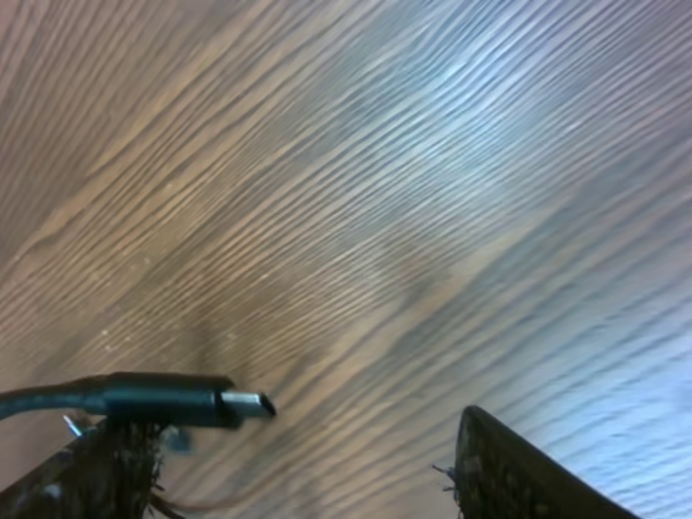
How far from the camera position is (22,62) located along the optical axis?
10.88 inches

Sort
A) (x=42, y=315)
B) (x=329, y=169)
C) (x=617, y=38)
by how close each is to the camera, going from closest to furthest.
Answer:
1. (x=617, y=38)
2. (x=329, y=169)
3. (x=42, y=315)

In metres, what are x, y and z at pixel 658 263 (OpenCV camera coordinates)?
(0.121, 0.001, 0.190)

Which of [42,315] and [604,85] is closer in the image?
[604,85]

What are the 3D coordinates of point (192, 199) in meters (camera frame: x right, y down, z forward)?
(-0.085, -0.033, 0.253)

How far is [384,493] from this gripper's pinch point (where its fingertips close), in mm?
181

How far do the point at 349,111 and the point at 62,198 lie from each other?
7.76 inches

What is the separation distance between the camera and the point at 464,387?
224 mm

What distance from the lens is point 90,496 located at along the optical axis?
6.3 centimetres

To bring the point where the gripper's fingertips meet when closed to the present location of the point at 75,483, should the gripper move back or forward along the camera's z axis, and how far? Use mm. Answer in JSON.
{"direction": "back", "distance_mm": 35}

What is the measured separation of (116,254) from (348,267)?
0.494 feet

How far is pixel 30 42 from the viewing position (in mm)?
271

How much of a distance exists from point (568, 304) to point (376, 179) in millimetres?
98

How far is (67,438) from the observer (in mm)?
328

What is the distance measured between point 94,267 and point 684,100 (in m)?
0.311

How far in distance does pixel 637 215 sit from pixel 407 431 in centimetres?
14.1

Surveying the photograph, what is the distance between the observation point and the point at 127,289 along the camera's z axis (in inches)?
11.07

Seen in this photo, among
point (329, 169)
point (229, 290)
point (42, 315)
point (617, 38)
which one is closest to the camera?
point (617, 38)

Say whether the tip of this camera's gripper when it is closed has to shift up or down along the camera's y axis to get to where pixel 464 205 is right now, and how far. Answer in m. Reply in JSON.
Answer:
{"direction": "up", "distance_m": 0.058}

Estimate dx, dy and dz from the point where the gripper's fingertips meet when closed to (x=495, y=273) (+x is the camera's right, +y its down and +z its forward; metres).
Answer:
(0.072, -0.028, 0.116)

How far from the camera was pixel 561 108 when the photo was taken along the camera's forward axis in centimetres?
19.0

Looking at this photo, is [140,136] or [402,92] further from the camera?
[140,136]

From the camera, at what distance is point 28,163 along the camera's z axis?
0.290m

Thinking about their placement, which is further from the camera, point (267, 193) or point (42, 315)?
point (42, 315)

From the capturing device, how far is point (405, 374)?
0.232 meters

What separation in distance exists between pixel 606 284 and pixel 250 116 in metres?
0.179

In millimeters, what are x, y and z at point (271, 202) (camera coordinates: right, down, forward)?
(-38, -29, 239)
